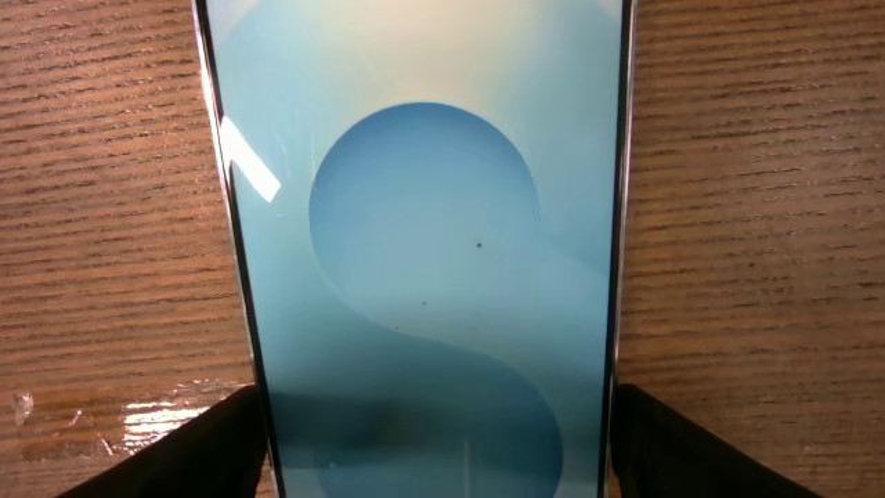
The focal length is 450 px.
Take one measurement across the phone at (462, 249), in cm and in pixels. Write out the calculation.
Physical span ≈ 7.5 cm
Opposite edges: (235, 249), (620, 249)
Span in pixels = 620 − 235 = 385 px
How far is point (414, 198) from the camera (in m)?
0.08
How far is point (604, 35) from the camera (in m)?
0.08
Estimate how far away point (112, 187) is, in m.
0.09
